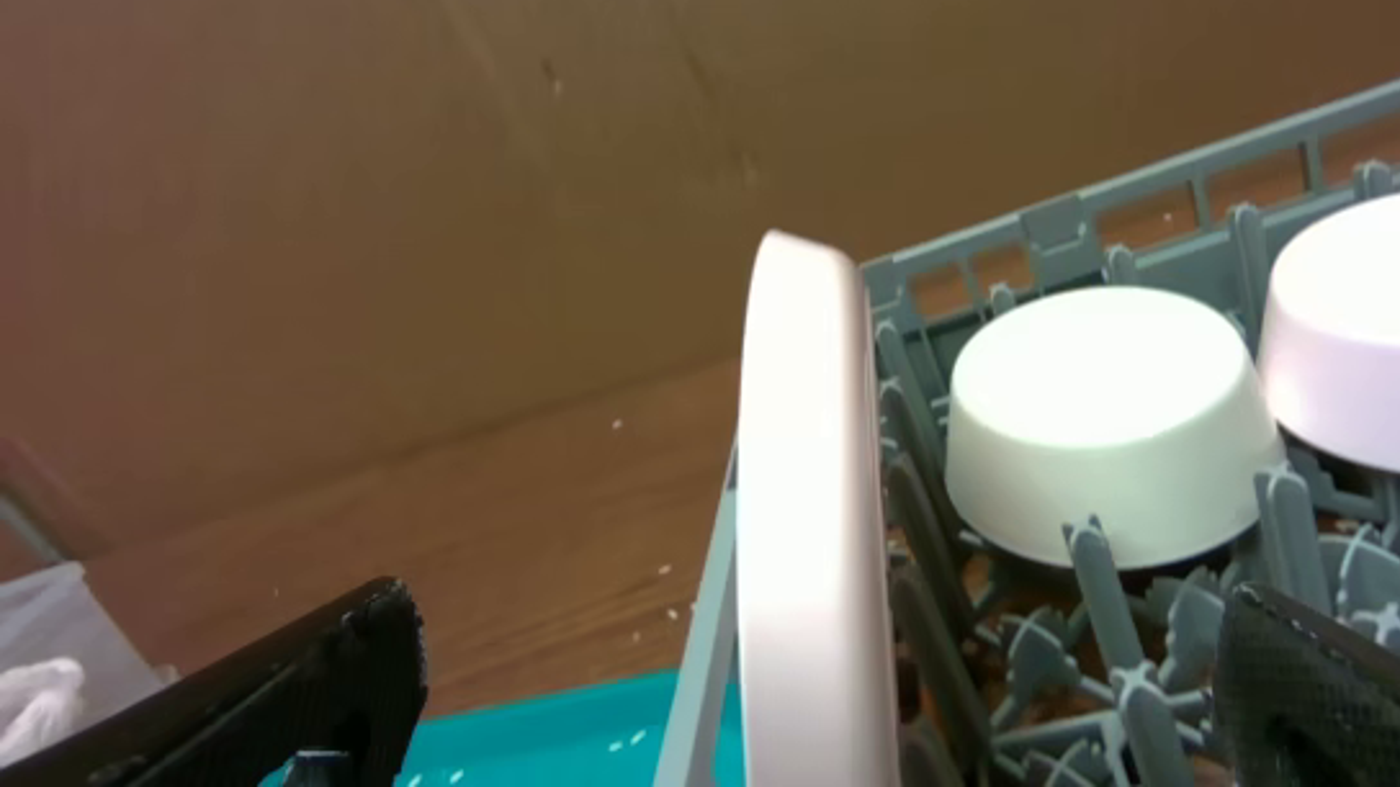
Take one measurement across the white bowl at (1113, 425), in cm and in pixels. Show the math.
Real size ~ 10.3 cm
Edge pixels: (950, 426), (1275, 426)
Apparent size = 1275 - 950 = 325 px
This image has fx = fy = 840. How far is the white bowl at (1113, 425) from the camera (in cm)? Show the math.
Distance = focal length * real size / apparent size = 840 * 10.3 / 325 = 26.6 cm
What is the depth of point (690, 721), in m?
0.208
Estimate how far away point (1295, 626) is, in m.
0.081
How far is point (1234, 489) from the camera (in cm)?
25.4
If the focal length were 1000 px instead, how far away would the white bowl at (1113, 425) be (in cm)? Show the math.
Distance = focal length * real size / apparent size = 1000 * 10.3 / 325 = 31.7 cm
